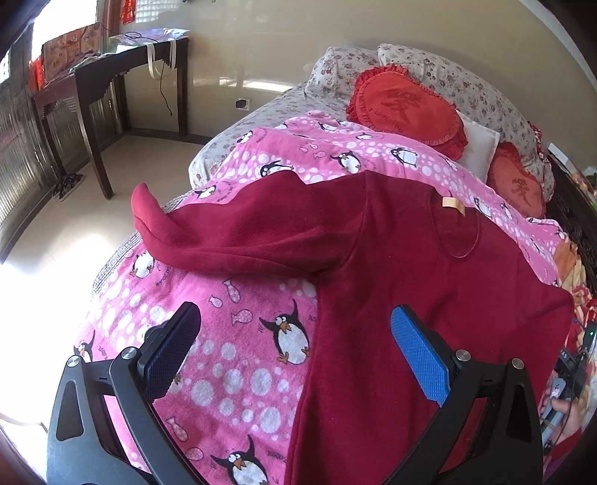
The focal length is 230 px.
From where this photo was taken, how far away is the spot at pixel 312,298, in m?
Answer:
0.226
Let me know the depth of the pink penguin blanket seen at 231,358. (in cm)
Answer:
17.2
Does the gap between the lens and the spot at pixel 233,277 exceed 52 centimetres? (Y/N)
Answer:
N
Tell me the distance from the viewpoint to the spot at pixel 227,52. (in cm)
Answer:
97.6
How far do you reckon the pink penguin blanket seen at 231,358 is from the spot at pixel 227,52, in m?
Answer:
1.526
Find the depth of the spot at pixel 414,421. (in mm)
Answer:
150
